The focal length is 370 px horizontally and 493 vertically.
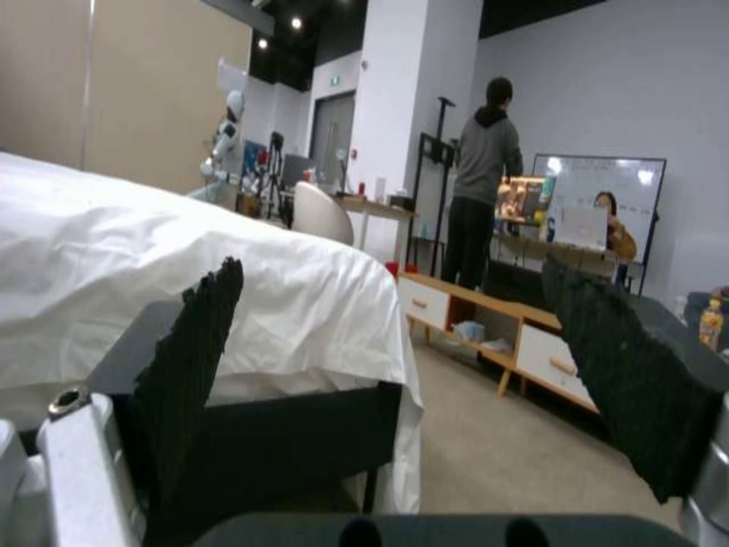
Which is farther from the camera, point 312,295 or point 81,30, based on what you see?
point 81,30

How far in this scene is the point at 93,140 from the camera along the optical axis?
3.081 metres

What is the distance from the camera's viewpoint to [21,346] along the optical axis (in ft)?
1.349

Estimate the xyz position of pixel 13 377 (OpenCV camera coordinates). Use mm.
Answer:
(-403, 95, 410)

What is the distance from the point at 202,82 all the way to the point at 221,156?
35.18 inches

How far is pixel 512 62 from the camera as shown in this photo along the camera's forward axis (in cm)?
496.2

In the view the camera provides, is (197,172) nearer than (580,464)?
No

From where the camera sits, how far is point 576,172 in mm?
4153

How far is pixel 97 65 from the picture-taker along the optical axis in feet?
9.990

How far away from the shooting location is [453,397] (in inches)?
72.19

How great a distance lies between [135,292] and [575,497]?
1.412 metres

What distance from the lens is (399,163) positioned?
13.594 feet

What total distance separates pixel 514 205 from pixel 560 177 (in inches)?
58.58

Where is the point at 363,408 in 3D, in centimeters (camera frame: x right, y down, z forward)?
(-1.1, 21.7, 75.0)

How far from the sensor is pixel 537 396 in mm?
2076

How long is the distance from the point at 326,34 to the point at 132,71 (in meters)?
4.128

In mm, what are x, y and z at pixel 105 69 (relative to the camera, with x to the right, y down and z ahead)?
(-2228, -1249, 3076)

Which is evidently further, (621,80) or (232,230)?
(621,80)

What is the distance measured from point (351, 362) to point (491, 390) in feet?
5.092

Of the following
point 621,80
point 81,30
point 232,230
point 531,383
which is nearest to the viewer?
point 232,230

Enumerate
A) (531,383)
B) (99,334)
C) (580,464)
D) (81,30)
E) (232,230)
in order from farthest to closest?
1. (81,30)
2. (531,383)
3. (580,464)
4. (232,230)
5. (99,334)

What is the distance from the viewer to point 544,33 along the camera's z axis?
4652 millimetres

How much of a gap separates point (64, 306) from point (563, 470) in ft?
5.151
